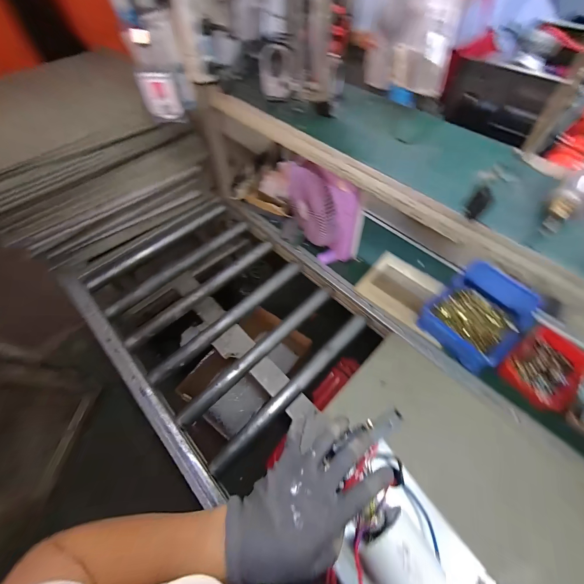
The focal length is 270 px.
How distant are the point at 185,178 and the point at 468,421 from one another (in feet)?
4.034

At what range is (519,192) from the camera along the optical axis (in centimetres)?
52.3

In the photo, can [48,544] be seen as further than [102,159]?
No

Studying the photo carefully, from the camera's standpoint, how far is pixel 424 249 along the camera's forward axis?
0.945 meters

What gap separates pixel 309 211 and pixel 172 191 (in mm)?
592

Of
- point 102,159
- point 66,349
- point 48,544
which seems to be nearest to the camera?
point 48,544

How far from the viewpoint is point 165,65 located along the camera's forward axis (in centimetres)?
62.9

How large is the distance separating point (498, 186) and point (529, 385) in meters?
0.498

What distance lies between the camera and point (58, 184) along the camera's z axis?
0.799 metres

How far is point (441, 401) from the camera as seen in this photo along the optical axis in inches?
28.56

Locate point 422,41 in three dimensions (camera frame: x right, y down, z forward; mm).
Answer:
(312, -599, 640)

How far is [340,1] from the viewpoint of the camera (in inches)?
37.95

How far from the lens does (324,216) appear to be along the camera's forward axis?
0.785m

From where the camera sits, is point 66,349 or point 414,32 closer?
point 414,32

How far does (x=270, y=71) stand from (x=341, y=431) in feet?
2.715

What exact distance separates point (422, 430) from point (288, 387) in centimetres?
36.5

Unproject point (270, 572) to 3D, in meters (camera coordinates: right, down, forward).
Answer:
(-0.019, 0.242, 0.231)

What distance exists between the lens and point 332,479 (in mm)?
266

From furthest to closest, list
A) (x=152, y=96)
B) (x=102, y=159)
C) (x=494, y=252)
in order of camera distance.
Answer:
1. (x=102, y=159)
2. (x=152, y=96)
3. (x=494, y=252)

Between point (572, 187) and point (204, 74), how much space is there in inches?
36.25

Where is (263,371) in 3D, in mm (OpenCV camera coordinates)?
(-100, 282, 952)

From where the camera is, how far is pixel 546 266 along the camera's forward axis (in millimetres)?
428
